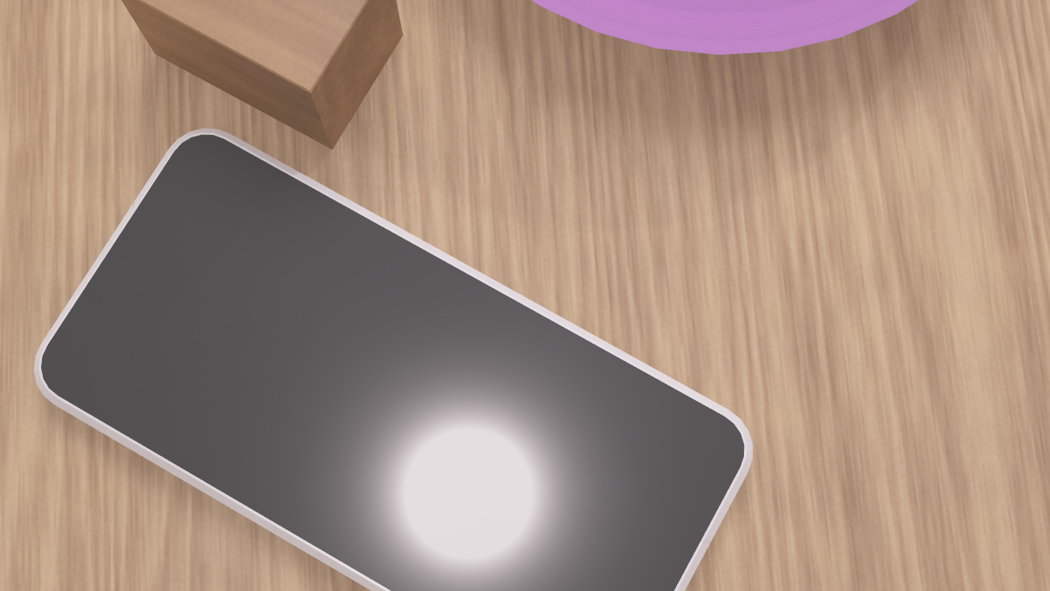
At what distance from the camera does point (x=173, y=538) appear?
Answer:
31.6 cm
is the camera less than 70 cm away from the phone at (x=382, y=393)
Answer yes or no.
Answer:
yes
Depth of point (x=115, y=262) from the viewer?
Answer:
32.2 cm
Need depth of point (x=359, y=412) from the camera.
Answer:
31.4 cm
